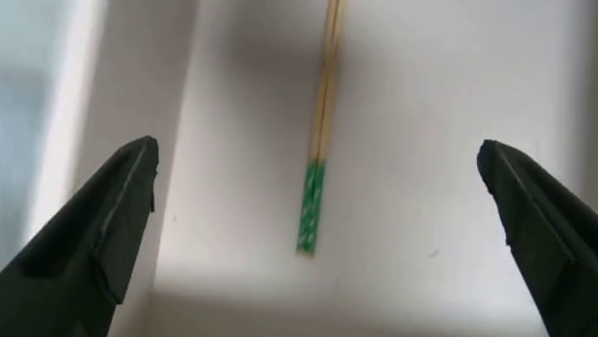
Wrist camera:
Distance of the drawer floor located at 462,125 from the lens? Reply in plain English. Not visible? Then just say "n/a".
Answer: The depth is 32.3 centimetres.
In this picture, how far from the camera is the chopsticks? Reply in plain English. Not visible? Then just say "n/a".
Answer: Looks like 32.9 centimetres.
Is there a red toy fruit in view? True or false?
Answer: False
